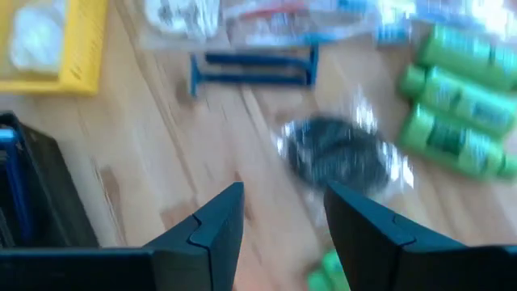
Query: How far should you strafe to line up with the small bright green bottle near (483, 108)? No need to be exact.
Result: right by 170 millimeters
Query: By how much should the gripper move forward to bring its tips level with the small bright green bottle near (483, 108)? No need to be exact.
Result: about 117 millimeters
